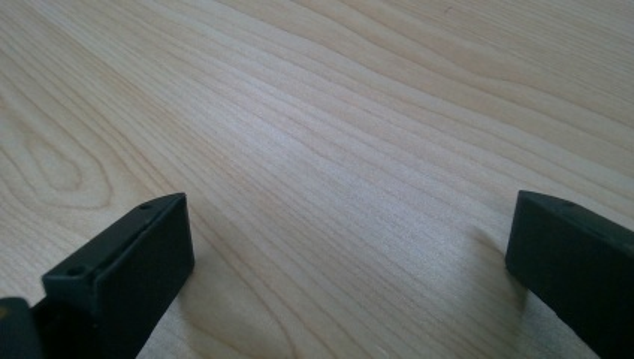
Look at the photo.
If I'm looking through this camera, how far away is point (x=468, y=341), in centimetres? Format: JSON
=> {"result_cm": 8.8}
Judging by depth only, is point (x=395, y=299) nearer to the viewer than point (x=189, y=157)? Format: JSON
=> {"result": true}
How far is point (x=189, y=157) located from point (x=226, y=147), in centimetres? Format: JSON
=> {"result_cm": 1.3}
What is the depth value of point (x=612, y=207), in centimetres? Format: JSON
=> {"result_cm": 10.4}
What's the depth to point (x=446, y=130), in centimetres? Format: JSON
=> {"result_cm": 11.8}
Which one's nearer, point (x=272, y=21) or point (x=226, y=147)? Format: JSON
=> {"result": "point (x=226, y=147)"}
